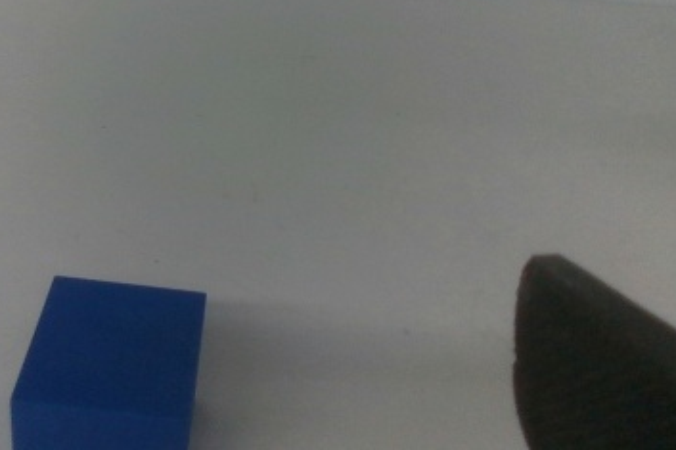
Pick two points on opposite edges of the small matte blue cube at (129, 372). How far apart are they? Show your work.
Real span ≈ 5.0 cm
Endpoints: (26, 361), (193, 380)
Span in the image = √((193 − 26)² + (380 − 361)²) = 168 px
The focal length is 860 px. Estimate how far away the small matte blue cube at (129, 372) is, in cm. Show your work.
Distance from the camera = focal length × real span / span in the image = 860 × 5.0 / 168 = 25.6 cm
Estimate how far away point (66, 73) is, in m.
0.492
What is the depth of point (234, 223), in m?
0.393
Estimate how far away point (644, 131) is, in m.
0.486
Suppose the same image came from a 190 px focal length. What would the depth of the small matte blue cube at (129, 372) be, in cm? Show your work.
Distance from the camera = focal length × real span / span in the image = 190 × 5.0 / 168 = 5.7 cm
